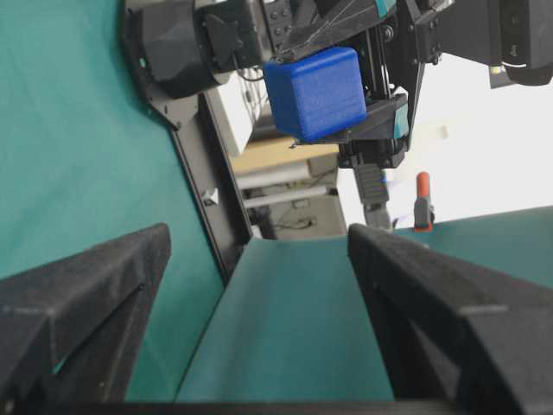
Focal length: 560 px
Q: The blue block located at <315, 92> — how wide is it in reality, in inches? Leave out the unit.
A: 1.9
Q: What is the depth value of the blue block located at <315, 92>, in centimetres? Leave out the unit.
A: 27.9
